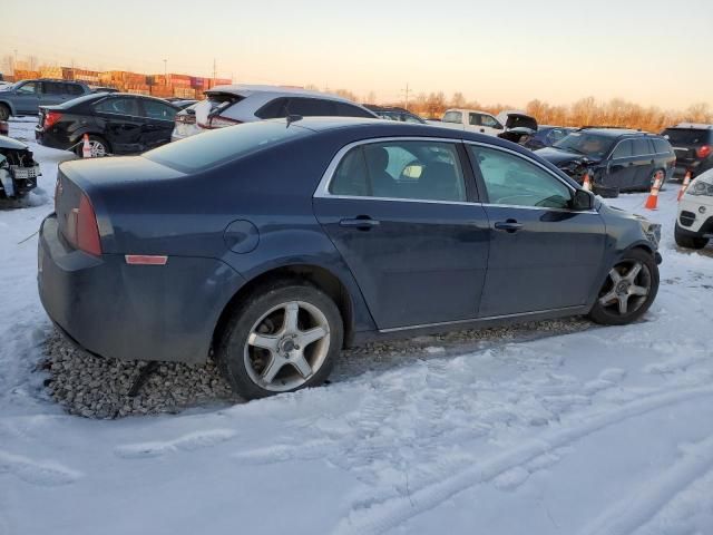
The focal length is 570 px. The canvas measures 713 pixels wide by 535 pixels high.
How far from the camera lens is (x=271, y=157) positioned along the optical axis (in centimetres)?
317

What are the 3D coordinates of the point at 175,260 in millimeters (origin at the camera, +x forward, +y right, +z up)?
(2809, -893, 36)

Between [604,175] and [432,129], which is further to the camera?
[604,175]

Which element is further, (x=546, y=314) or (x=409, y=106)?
(x=409, y=106)

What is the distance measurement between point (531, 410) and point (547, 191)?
1.72 m

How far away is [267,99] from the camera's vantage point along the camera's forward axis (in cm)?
936

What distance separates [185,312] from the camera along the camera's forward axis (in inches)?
114

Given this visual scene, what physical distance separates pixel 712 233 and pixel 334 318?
7.00 m

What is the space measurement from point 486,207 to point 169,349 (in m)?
2.18

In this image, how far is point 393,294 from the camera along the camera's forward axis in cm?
349

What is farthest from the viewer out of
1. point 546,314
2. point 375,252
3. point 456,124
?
point 456,124

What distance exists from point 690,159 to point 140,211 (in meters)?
18.4

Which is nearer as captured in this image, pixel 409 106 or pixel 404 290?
pixel 404 290

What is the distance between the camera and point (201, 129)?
9.61 m

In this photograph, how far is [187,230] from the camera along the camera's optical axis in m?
2.81

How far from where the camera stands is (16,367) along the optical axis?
3.41 meters

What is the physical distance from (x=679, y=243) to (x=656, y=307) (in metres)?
3.76

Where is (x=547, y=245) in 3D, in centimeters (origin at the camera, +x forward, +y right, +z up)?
(410, 138, 16)

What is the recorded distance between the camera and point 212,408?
126 inches

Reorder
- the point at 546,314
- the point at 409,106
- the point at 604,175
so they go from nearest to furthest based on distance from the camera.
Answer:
1. the point at 546,314
2. the point at 604,175
3. the point at 409,106

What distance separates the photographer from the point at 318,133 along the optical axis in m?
3.39

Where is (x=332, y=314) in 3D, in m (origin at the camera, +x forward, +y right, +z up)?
(3.30, -0.14, -0.27)

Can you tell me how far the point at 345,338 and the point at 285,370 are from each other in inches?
16.3
